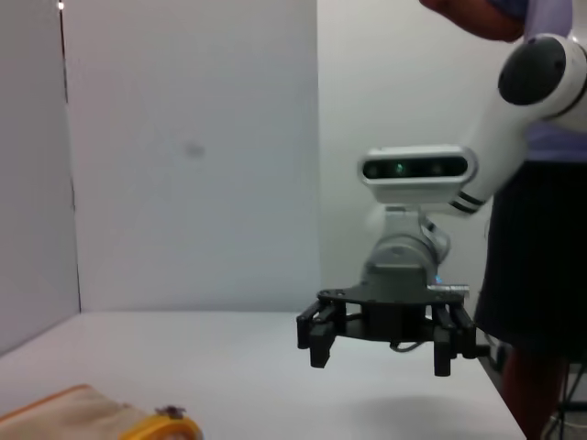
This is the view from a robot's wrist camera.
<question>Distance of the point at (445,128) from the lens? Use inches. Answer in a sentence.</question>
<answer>The point at (445,128) is at a depth of 77.5 inches.</answer>
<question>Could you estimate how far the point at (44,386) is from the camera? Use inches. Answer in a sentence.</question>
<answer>From the viewpoint of this photo, the point at (44,386) is 24.5 inches away.</answer>
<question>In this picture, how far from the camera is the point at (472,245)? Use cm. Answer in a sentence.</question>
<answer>The distance between the lens and the point at (472,245) is 207.3 centimeters.</answer>
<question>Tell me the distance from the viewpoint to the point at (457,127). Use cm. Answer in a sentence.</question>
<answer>The point at (457,127) is at a depth of 196.6 centimeters.</answer>
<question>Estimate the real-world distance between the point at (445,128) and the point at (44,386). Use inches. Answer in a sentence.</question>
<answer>The straight-line distance between the point at (445,128) and the point at (44,386) is 65.2 inches.</answer>
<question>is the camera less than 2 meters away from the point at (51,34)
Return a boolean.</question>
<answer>True</answer>
